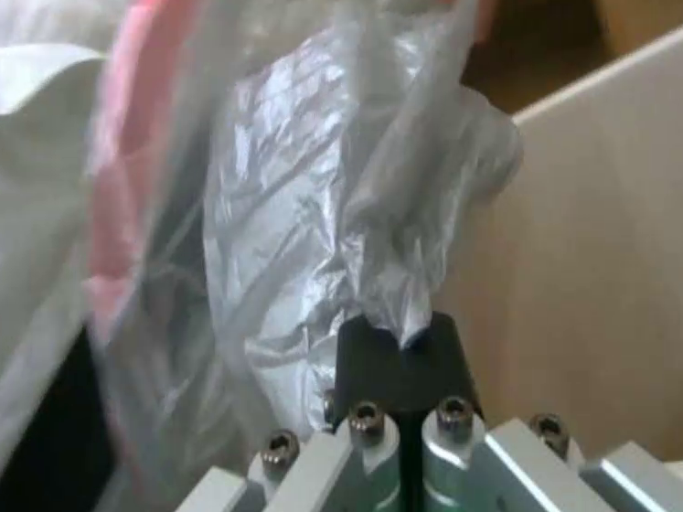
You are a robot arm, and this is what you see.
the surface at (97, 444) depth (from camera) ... 19 inches
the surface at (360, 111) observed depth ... 5 inches
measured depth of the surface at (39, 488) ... 18 inches
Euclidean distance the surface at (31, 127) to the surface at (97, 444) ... 10 inches
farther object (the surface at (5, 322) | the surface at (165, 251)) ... The surface at (5, 322)
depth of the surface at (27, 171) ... 16 inches
